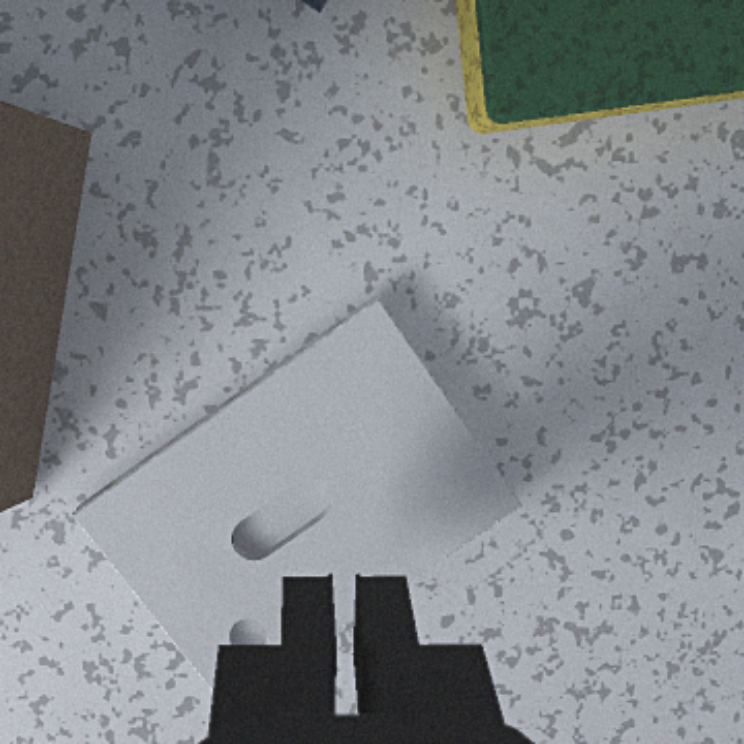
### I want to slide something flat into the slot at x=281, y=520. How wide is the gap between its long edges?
About 1.1 centimeters

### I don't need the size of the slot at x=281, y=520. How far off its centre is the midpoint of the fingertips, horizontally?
About 1.7 centimeters

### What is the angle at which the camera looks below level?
About 79 degrees

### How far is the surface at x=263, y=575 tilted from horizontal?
About 0 degrees

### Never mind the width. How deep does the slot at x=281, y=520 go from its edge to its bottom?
About 0.4 centimeters

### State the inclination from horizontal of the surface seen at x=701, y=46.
About 0 degrees

